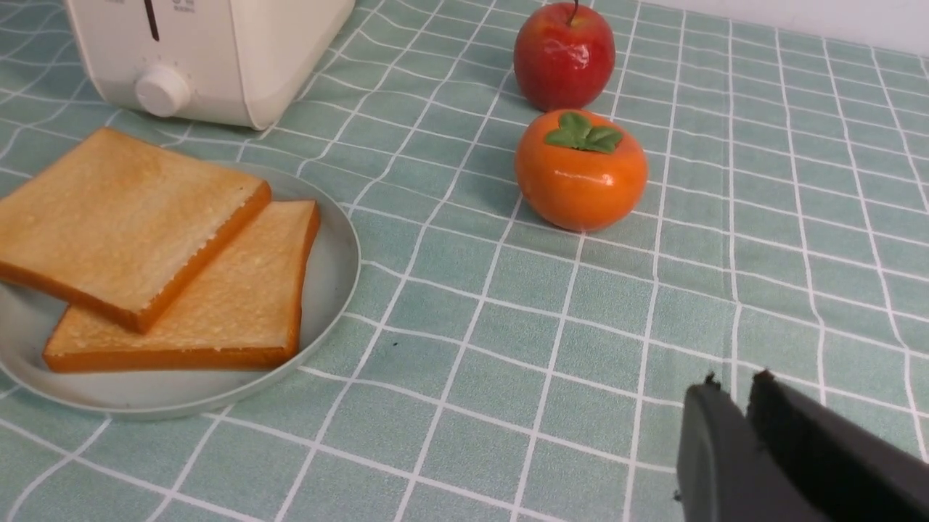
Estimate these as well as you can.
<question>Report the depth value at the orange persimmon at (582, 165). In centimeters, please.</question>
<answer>The camera is 39.7 cm from the orange persimmon at (582, 165).</answer>
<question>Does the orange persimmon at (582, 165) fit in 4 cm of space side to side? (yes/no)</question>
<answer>No.</answer>
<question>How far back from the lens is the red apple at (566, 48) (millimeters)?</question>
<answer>Maybe 491 mm.</answer>
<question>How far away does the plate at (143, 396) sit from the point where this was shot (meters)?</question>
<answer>Estimated at 0.318 m.</answer>
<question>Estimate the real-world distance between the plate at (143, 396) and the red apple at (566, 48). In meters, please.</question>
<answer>roughly 0.364 m</answer>
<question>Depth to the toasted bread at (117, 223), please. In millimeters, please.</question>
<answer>Depth: 355 mm.</answer>
